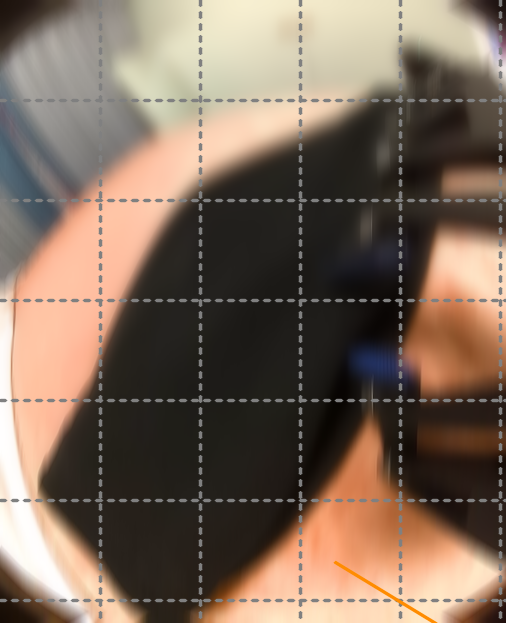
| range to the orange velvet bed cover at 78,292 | 29.3 centimetres |
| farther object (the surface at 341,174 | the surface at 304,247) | the surface at 341,174 |
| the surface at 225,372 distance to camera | 11.7 centimetres |
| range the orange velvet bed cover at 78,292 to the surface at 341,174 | 38.4 centimetres |
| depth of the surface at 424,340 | 10.5 centimetres |
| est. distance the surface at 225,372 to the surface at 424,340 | 10.6 centimetres |
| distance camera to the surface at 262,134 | 36.9 centimetres |
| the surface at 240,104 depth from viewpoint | 135.4 centimetres |
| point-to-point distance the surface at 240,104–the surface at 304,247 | 197.4 centimetres |
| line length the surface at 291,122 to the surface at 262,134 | 7.5 centimetres |
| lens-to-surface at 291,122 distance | 37.5 centimetres |
